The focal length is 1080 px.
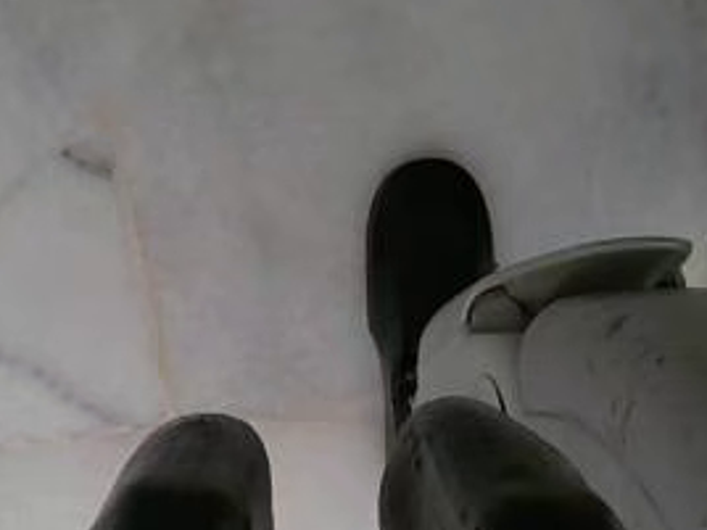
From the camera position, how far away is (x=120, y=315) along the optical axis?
25.04 inches

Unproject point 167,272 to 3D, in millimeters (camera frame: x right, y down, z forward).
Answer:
(-110, 4, 636)

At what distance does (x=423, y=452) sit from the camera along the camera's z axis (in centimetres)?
8.8

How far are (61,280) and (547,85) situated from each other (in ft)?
0.997

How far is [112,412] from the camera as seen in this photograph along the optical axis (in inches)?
25.15

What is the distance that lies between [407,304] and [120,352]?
174 millimetres

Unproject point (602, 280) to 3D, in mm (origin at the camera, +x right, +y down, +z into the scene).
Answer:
(66, 5, 294)

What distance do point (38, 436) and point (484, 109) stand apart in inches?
12.90

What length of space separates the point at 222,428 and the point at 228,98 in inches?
21.86

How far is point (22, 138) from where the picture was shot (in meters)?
0.631

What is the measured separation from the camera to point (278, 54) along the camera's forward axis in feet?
2.086

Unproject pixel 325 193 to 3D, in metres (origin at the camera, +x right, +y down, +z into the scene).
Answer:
(-0.017, -0.041, 0.638)

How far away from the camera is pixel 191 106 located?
63.4 cm

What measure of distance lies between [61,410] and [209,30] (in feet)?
0.789

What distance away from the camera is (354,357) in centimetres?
64.2

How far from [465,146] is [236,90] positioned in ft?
0.447

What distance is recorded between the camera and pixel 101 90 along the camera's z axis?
2.072 ft

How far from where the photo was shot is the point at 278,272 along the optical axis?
638 millimetres
